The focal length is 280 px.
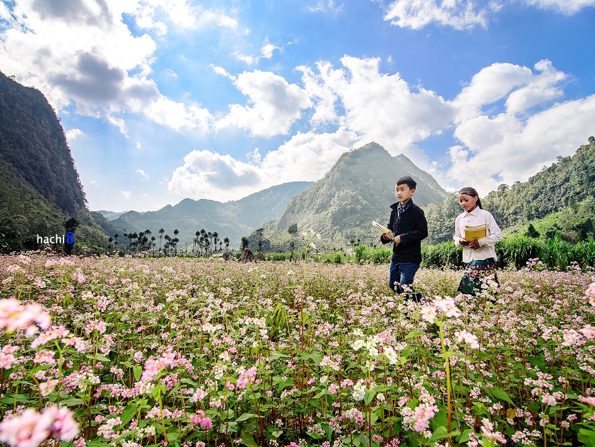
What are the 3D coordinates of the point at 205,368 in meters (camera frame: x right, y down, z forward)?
(-0.93, 1.46, 2.79)

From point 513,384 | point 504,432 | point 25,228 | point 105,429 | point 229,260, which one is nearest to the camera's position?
point 105,429

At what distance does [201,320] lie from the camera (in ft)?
11.8

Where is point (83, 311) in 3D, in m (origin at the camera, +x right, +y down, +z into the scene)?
(-3.62, 1.50, 4.73)

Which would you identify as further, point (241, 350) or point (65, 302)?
point (65, 302)

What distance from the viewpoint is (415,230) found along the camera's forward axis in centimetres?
537

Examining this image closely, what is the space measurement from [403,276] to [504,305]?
180 centimetres

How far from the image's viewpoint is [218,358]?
271cm

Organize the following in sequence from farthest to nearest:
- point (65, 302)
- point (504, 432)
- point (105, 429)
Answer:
point (65, 302) > point (504, 432) > point (105, 429)

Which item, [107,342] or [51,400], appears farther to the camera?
[107,342]

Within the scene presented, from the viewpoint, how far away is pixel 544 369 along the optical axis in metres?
2.98

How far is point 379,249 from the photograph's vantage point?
91.2 ft

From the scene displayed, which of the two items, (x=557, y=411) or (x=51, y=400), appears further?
(x=557, y=411)

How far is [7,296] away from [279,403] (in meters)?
5.40

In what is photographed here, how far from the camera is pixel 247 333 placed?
352 cm

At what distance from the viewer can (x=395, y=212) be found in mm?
5979

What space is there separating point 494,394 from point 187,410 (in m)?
2.80

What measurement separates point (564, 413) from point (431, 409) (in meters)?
2.12

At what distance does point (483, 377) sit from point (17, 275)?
7483 mm

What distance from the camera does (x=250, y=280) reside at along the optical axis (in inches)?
276

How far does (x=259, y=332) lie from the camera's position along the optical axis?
2.65 meters

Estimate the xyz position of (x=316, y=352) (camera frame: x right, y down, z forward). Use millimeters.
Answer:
(213, 1398, 2976)

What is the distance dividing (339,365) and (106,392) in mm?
2231
